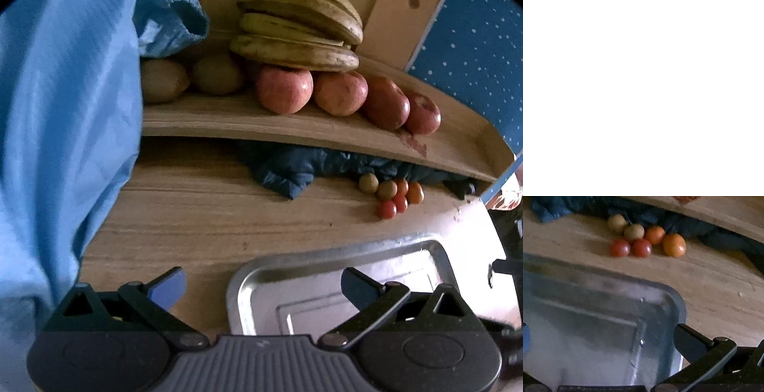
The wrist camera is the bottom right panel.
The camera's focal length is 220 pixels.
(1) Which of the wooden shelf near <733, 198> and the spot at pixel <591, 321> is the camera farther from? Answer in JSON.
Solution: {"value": "wooden shelf near <733, 198>"}
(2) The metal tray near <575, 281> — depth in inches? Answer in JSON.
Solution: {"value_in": 10}
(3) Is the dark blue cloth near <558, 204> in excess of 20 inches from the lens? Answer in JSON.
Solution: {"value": false}
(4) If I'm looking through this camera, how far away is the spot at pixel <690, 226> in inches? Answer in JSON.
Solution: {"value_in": 12}
